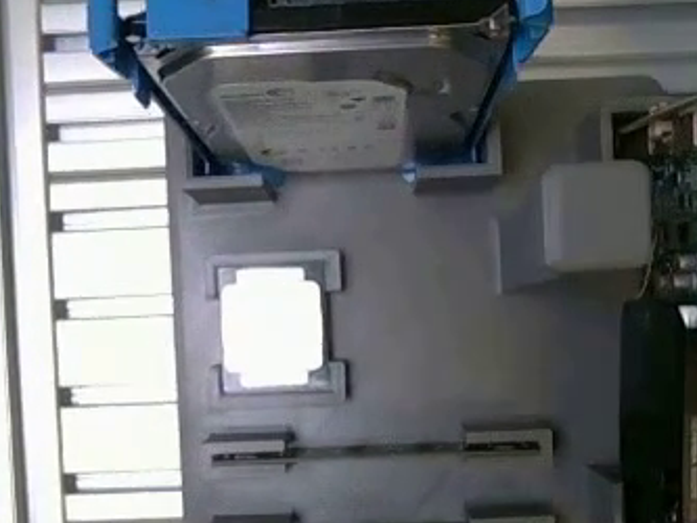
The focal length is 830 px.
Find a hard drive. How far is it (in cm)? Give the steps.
Position in the image: (310, 70)
Opposite edges: (117, 73), (525, 59)
Span in the image = √((525 - 117)² + (73 - 59)²) = 408 px
Physical span ≈ 11.3 cm
Distance from the camera = focal length × physical span / span in the image = 830 × 11.3 / 408 = 23.0 cm
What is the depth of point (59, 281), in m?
0.374
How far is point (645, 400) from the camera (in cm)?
31.2
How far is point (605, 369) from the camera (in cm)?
35.5
